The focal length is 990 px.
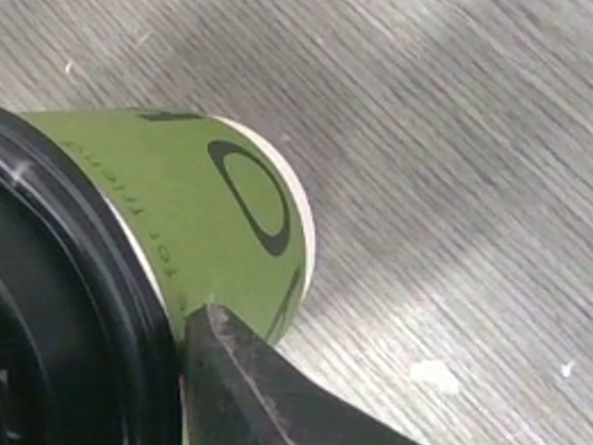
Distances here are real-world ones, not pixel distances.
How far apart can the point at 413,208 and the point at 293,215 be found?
28 millimetres

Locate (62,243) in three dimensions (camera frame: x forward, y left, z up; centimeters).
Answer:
(13.0, 3.1, -0.3)

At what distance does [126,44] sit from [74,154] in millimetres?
99

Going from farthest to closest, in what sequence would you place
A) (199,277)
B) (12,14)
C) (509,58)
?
(12,14) > (509,58) > (199,277)

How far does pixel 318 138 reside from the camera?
233 millimetres

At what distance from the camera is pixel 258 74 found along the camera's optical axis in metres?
0.234

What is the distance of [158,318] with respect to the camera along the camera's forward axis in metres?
0.135

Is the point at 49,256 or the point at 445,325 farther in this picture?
the point at 445,325

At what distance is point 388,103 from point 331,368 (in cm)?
6.5

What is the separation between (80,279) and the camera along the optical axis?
0.424ft

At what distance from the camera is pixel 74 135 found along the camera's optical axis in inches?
6.28

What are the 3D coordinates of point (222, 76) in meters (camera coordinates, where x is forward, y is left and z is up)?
(0.237, 0.018, 0.035)

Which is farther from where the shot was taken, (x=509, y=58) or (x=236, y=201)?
(x=509, y=58)

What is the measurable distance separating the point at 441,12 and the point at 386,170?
3.6 cm

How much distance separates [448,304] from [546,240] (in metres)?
0.025

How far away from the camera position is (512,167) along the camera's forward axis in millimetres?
220

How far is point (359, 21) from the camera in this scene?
0.736ft

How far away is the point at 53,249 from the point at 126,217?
1.8 centimetres

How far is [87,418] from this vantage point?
0.126 m

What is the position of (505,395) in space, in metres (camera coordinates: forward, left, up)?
(0.231, -0.044, -0.038)

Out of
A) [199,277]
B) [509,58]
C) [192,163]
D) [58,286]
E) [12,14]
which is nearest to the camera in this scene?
[58,286]

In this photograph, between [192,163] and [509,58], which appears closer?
[192,163]

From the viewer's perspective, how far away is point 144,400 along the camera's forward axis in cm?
13.1
